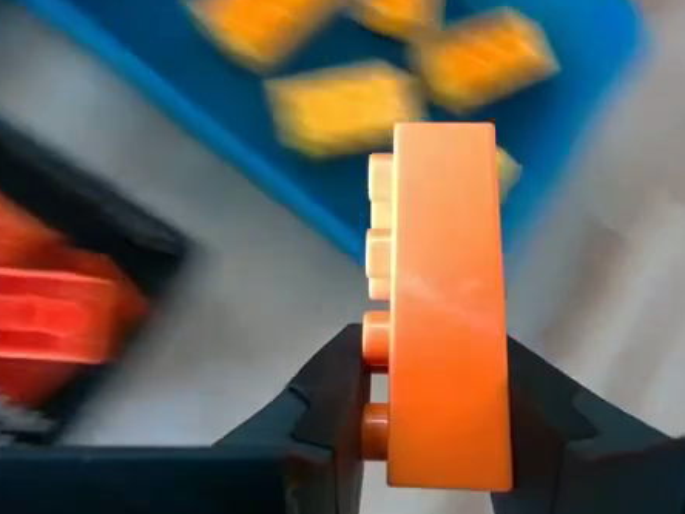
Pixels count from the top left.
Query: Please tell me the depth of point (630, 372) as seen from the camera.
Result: About 12.2 in from the camera.
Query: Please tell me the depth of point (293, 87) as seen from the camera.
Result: About 9.6 in from the camera.
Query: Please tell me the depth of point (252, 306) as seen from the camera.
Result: About 10.1 in from the camera.
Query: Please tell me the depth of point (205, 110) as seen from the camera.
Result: About 10.0 in from the camera.
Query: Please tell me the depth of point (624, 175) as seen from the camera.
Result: About 12.4 in from the camera.
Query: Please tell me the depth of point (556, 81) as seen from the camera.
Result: About 11.1 in from the camera.
